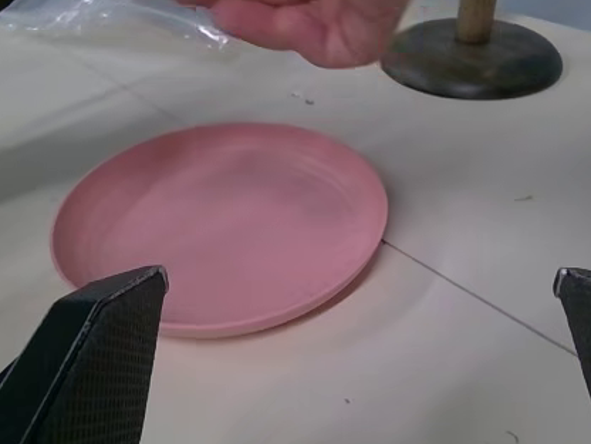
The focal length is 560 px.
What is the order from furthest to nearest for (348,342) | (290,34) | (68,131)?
(68,131) → (348,342) → (290,34)

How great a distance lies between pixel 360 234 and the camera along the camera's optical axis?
32.4 centimetres

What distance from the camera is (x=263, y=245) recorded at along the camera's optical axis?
332mm

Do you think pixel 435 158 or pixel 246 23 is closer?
pixel 246 23

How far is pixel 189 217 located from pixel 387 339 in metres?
0.154

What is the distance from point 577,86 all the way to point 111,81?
426 millimetres

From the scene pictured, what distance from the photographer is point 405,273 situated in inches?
12.30

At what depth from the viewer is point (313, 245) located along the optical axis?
0.327 m

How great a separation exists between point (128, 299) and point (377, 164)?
0.342 metres

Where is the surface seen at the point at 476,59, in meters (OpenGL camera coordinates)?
(0.157, 0.141, -0.501)

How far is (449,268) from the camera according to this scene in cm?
31.5

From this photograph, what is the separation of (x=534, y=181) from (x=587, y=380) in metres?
0.309

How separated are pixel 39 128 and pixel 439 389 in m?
0.398

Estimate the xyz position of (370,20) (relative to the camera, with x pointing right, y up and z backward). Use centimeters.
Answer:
(2.7, 7.4, -21.1)

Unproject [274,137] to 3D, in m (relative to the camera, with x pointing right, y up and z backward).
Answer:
(-0.015, 0.059, -0.402)

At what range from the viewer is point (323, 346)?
0.896 ft

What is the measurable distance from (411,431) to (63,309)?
0.640 ft

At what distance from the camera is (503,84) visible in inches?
18.45

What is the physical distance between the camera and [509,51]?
50.4 centimetres

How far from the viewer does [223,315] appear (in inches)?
11.26

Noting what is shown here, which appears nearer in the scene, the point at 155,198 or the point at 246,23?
the point at 246,23

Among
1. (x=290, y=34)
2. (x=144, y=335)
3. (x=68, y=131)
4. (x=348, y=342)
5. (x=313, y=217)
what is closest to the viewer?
(x=144, y=335)

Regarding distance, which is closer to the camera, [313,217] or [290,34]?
[290,34]
